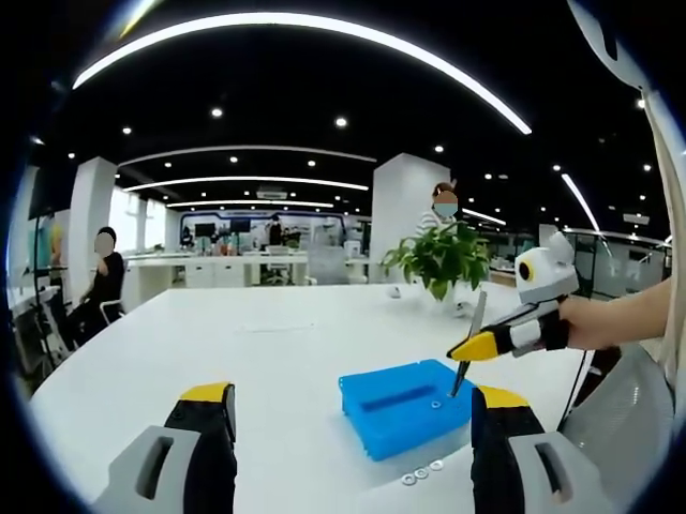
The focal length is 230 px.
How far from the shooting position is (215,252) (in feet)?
15.085

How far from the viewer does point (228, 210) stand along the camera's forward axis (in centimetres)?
477.3

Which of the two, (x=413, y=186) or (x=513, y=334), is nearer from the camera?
(x=513, y=334)

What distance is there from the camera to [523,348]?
17.9cm

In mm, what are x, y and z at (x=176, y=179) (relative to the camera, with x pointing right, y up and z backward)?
(-3950, 2219, -3453)

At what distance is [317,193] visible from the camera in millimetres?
4912

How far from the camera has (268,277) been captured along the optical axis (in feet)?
14.904

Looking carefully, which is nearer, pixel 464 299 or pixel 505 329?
pixel 505 329

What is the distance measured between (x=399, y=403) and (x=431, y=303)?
26.70 inches

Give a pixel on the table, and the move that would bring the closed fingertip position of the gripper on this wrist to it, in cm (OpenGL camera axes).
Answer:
(267, 364), offset (-17.1, -10.5, -27.3)

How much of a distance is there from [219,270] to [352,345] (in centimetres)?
234.6

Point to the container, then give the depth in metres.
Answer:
(396,412), 0.276 metres

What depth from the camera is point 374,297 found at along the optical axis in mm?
1006

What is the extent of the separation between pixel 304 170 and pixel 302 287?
426.2cm

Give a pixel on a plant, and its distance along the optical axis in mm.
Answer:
[442,257], 665 mm

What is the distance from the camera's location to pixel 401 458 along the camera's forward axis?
0.634ft

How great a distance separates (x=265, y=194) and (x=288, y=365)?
207.42 inches

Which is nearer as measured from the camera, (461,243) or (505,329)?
(505,329)

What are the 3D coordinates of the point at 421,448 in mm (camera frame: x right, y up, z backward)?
(80, -203, -208)

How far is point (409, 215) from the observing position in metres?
3.090

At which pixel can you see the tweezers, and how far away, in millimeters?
(478,312), 221 millimeters
